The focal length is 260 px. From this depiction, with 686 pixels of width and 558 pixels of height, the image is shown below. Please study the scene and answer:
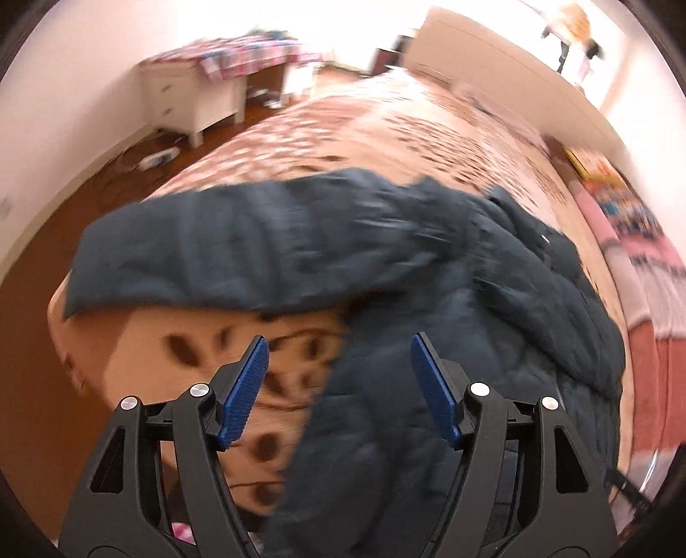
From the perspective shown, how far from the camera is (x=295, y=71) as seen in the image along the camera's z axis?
1.354 meters

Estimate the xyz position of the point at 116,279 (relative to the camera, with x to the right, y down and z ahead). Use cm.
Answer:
(-20.0, 0.3, 17.2)

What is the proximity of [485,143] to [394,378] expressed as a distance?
33.67 inches

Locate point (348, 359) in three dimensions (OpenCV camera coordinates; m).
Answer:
(0.006, 0.060, 0.183)

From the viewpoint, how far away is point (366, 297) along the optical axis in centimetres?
21.9

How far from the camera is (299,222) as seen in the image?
0.262 meters

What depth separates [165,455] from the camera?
0.130m

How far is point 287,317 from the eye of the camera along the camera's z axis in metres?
0.218

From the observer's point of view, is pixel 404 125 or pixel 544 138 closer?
pixel 404 125

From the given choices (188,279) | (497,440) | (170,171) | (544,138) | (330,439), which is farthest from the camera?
(544,138)

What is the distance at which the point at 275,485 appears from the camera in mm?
143

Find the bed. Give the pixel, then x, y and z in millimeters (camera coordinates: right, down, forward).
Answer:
[385,128], at (100, -322, 508)

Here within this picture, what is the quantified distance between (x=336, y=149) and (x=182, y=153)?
41.37 inches

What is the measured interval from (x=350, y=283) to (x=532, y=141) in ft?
5.271

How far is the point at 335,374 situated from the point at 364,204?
6.49 inches

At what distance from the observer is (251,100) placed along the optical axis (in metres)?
1.478

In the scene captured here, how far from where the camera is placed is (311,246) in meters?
0.243

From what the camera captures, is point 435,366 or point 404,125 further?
point 404,125
